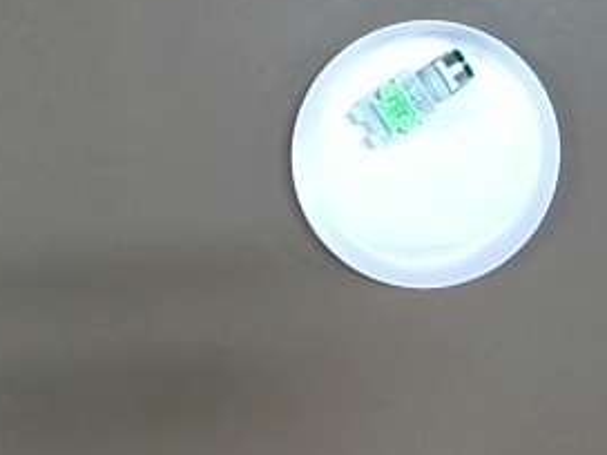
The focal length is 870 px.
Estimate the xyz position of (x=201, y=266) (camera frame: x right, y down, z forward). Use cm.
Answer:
(-7.3, 2.8, 62.2)

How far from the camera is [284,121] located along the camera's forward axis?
1.998 ft

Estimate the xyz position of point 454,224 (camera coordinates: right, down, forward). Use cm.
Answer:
(10.6, -0.3, 61.2)

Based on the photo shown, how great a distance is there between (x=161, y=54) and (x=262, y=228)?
5.57 inches

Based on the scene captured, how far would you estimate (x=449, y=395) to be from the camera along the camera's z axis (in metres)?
0.632

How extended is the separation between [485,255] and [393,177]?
0.084 meters

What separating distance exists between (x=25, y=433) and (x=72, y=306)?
0.104 meters

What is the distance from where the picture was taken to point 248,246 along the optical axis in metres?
0.620

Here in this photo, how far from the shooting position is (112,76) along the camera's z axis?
606 millimetres

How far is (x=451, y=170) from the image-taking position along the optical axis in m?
0.610

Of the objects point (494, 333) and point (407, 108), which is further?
point (494, 333)

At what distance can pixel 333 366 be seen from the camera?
63.0cm

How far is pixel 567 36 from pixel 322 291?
0.247 m

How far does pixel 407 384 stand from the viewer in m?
0.631

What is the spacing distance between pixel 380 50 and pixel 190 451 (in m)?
0.322

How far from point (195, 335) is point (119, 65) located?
0.658 ft

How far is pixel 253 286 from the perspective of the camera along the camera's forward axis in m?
0.624

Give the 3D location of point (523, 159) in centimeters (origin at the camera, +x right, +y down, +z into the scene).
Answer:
(15.4, -4.8, 60.7)

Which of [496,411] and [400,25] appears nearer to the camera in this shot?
[400,25]

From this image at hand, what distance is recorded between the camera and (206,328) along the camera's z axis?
2.061 feet

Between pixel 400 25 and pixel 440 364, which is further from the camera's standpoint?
pixel 440 364
